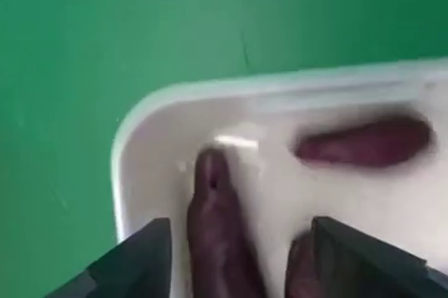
Q: I want to touch the eggplants @ (224, 267). How should I move, in my own frame?
A) left by 0 centimeters, down by 4 centimeters, forward by 6 centimeters B) left by 0 centimeters, up by 4 centimeters, forward by 6 centimeters
A: A
